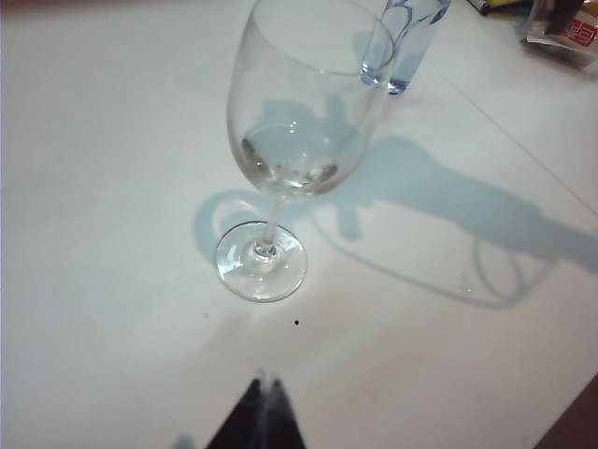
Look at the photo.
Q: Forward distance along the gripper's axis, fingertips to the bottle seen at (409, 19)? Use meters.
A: 0.426 m.
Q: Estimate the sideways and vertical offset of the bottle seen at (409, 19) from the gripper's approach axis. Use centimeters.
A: Right by 11.1 cm / up by 5.2 cm.
